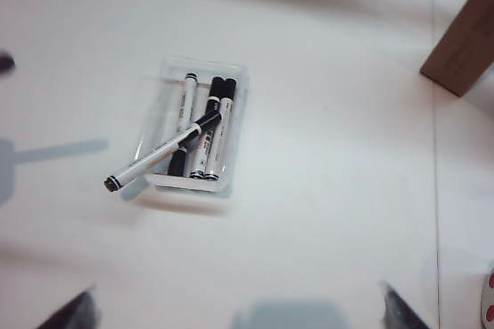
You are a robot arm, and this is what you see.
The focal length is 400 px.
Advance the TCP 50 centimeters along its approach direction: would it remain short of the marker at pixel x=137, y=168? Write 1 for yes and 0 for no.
0
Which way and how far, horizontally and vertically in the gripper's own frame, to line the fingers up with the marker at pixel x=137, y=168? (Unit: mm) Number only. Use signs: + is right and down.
(-133, 148)
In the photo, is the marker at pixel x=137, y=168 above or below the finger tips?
above
